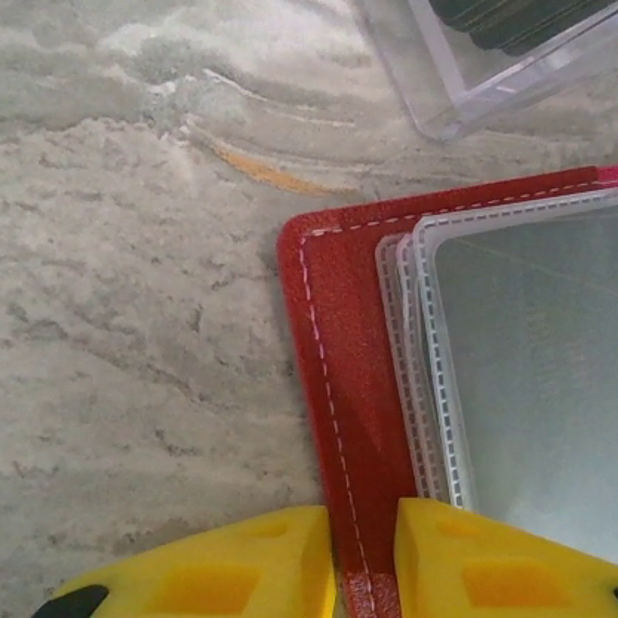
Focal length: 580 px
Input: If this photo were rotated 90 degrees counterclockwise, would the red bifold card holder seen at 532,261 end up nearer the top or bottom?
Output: Top.
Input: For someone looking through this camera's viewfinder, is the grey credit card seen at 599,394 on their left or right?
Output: Right.
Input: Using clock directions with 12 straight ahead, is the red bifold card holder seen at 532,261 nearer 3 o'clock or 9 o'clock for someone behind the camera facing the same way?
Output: 3 o'clock.
